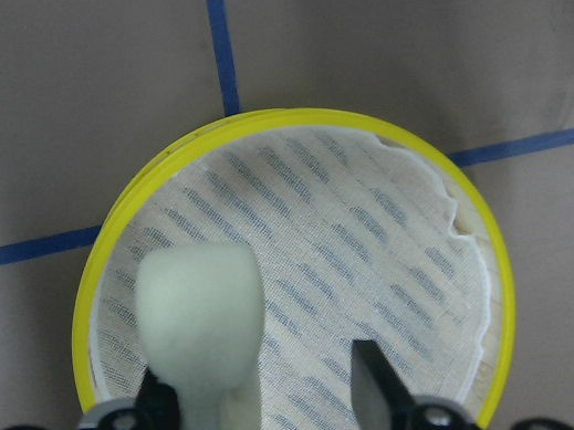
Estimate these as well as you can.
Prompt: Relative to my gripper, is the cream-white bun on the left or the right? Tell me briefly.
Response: Left for the cream-white bun.

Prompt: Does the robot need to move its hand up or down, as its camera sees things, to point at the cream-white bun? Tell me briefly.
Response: Should be up.

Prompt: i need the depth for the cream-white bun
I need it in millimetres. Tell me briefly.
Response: 143 mm.

